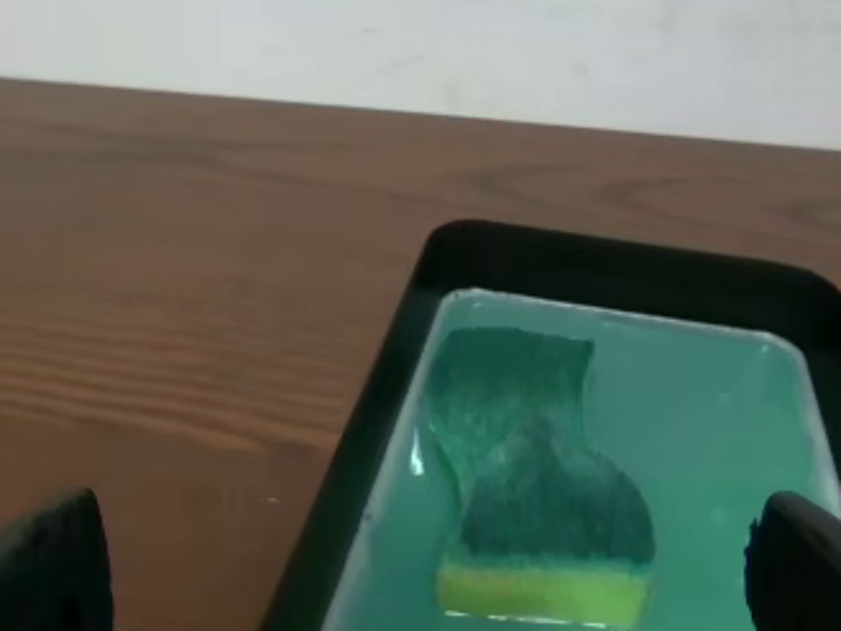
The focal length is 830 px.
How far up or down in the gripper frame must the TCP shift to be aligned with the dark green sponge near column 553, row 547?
14.8cm down
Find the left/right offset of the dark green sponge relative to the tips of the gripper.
4.2cm right
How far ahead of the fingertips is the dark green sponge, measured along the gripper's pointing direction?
14.0cm
